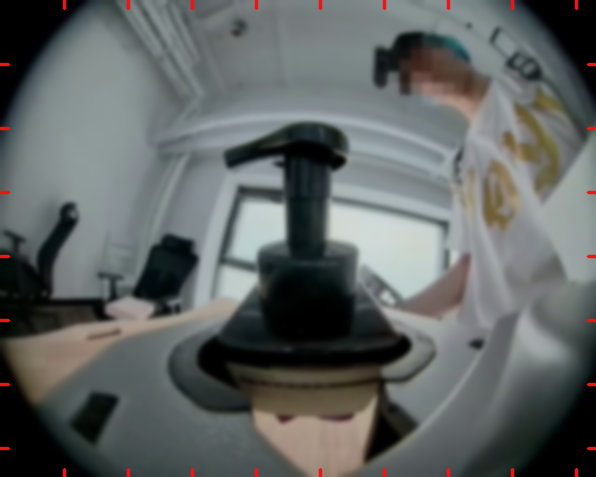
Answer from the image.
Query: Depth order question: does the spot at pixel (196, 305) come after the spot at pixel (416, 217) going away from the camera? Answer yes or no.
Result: no
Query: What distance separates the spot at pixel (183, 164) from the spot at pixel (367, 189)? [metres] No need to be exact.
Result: 2.0 m
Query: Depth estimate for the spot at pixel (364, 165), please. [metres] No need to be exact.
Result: 1.2 m
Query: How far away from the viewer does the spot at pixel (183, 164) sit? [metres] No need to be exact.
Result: 1.2 m
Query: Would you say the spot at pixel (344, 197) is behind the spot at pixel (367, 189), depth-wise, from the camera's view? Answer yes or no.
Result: yes
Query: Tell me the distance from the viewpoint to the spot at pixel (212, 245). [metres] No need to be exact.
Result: 1.3 m
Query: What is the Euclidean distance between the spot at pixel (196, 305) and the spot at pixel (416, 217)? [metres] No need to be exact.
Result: 2.5 m
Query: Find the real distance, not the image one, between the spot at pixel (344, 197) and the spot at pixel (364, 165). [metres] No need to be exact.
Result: 0.4 m
